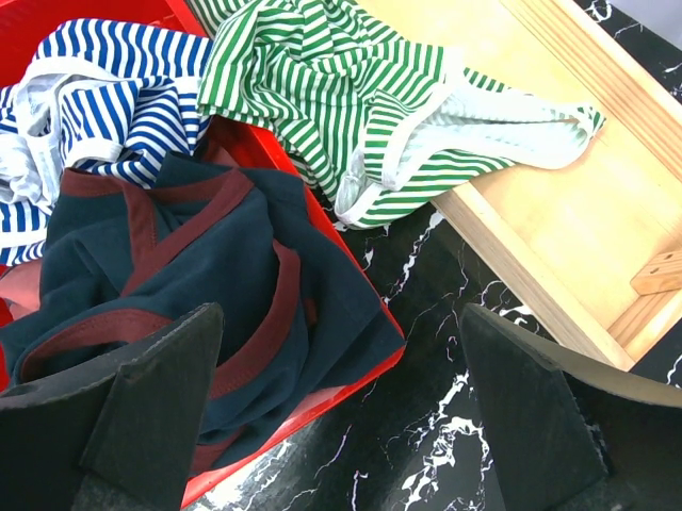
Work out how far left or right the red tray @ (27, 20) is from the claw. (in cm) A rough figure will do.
Left: 28 cm.
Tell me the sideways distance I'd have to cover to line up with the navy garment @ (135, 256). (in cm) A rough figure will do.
Left: 12 cm.
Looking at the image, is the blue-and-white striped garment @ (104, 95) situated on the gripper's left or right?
Left.
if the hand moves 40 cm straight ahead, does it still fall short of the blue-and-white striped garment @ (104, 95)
No.
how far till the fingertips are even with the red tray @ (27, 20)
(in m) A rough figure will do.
0.32 m.
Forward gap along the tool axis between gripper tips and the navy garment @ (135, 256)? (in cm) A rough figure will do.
8 cm.
